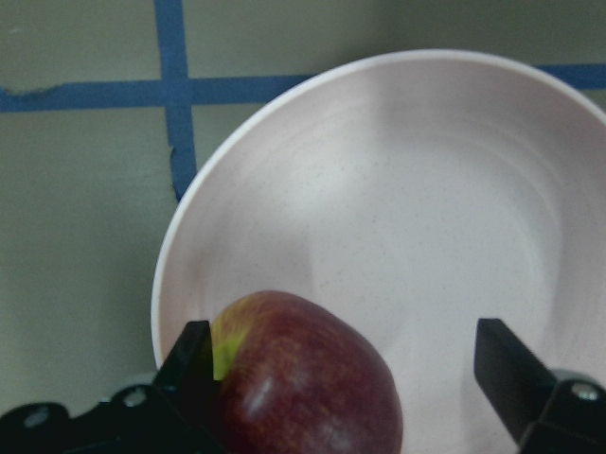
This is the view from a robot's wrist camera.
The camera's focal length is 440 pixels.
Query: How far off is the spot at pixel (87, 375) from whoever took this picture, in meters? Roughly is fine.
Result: 0.19
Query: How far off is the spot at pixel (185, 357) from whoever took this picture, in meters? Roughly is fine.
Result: 0.12
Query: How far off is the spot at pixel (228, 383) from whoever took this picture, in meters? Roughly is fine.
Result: 0.13
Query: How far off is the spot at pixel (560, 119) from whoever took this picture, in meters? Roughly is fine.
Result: 0.16
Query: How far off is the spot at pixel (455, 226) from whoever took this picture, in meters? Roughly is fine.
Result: 0.18
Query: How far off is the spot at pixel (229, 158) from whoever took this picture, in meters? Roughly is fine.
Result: 0.15
